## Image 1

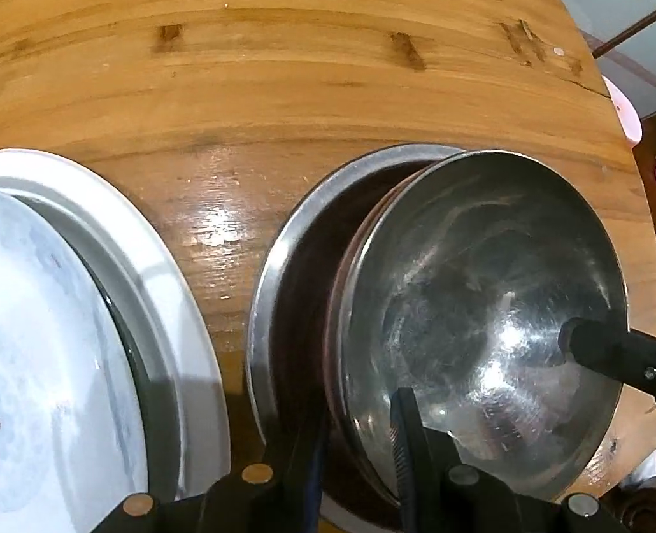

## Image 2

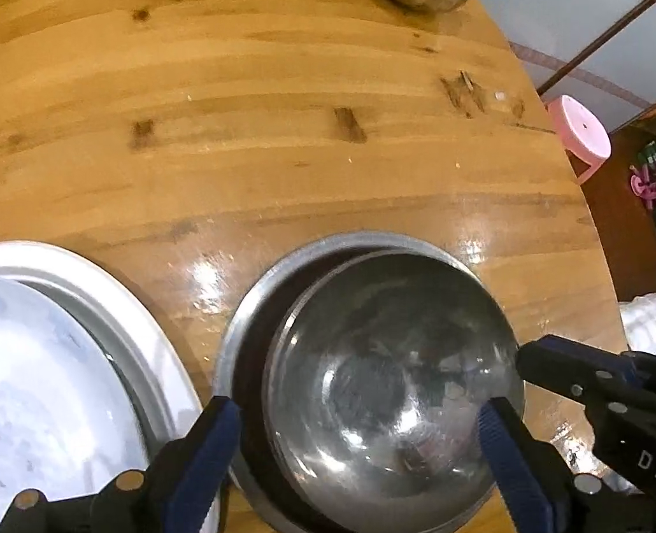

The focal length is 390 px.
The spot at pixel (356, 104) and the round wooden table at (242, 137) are 89 millimeters apart.
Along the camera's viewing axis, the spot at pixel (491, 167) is 291 millimeters out.
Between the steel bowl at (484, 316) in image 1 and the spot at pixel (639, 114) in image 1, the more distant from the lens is the spot at pixel (639, 114) in image 1.
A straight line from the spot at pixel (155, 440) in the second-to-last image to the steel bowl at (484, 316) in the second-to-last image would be 132 millimeters long.
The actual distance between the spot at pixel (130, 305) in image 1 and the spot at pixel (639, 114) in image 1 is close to 2125 millimeters.
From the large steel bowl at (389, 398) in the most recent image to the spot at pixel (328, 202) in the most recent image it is 133 millimeters.
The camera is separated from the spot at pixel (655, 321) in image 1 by 242 millimeters.
